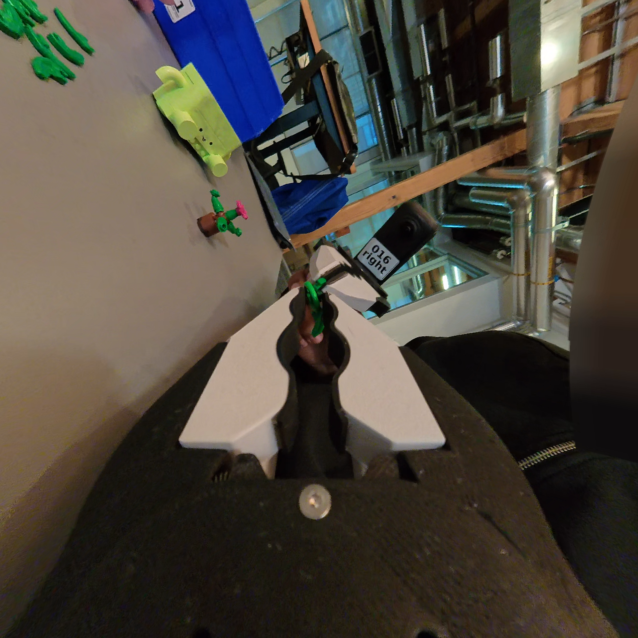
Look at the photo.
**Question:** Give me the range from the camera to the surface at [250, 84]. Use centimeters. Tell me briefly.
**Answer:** The surface at [250, 84] sits about 34.3 centimeters away.

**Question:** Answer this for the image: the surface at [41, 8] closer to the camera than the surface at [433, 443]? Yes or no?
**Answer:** no

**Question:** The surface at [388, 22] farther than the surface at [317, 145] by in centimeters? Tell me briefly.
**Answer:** Just about 148.6 centimeters.

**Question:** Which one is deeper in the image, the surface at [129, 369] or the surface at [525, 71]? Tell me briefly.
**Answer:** The surface at [525, 71] is the more distant one.

